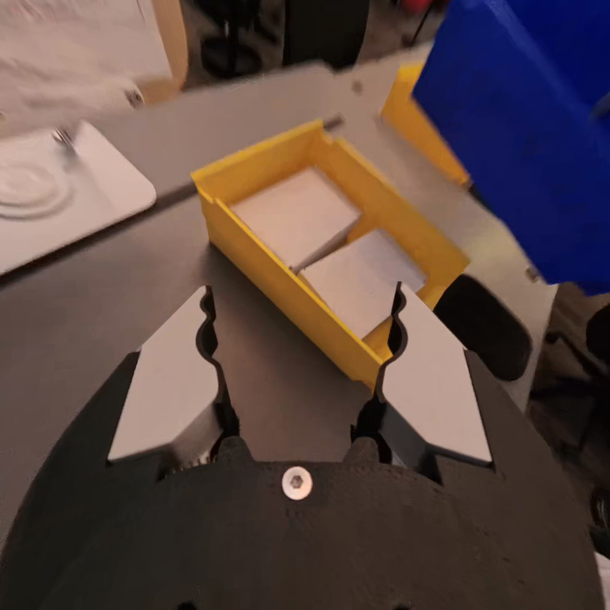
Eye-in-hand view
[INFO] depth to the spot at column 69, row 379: 9.4 in
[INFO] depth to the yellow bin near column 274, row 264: 9.8 in
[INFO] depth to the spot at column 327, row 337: 11.2 in
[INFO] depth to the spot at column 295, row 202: 13.4 in
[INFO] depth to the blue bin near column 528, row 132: 9.0 in
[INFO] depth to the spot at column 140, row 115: 15.1 in
